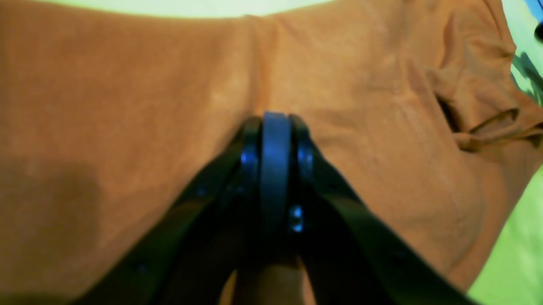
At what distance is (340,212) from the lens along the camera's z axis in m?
0.075

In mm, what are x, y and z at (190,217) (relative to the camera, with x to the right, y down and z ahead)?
(-19, 15, 76)

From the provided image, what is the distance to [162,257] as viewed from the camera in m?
0.064

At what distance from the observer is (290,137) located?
106 mm

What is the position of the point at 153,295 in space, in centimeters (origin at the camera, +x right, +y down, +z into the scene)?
(-2.1, 2.5, 5.6)

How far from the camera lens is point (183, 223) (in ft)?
0.242

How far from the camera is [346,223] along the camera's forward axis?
0.236ft

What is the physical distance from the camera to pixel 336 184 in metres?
0.089

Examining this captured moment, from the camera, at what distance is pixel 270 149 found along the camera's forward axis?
0.332 feet

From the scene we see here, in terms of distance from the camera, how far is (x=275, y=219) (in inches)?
3.98

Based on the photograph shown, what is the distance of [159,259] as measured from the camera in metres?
0.063

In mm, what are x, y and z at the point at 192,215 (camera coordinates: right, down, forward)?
(-19, 15, 77)
